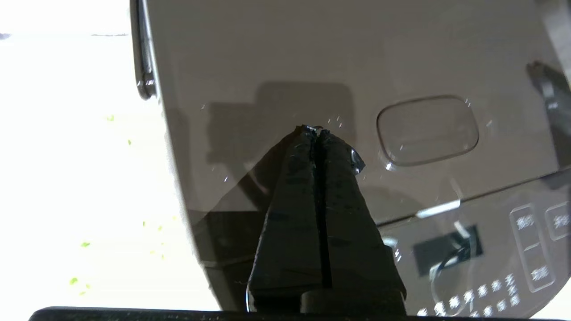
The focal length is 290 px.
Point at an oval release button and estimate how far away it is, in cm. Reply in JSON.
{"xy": [427, 130], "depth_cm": 17.1}
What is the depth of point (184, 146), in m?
0.14
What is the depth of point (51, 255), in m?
0.28
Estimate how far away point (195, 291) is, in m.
0.30
